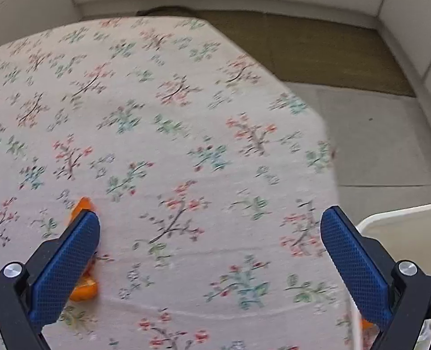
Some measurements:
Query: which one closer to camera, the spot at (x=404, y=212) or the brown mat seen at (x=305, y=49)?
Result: the spot at (x=404, y=212)
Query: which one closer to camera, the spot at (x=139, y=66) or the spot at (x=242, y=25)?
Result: the spot at (x=139, y=66)
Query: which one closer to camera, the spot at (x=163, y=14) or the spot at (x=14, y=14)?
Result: the spot at (x=14, y=14)
